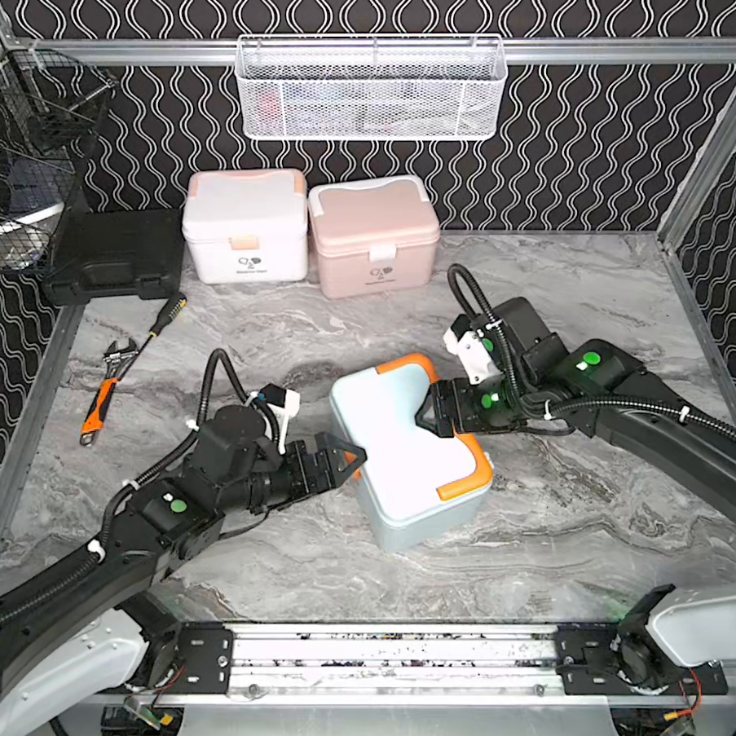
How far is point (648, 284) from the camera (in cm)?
115.8
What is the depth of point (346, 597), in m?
0.813
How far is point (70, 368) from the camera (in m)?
1.034
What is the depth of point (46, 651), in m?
0.482
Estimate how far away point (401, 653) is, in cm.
76.7
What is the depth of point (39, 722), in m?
0.533
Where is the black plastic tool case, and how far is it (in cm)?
(112, 251), 119.7 cm
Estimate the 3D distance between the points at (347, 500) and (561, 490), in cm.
31.9
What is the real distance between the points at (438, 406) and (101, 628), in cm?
42.3
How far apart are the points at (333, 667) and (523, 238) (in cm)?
83.1
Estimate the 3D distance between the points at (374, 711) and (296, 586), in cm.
17.4
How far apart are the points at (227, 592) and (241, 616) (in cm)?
3.6
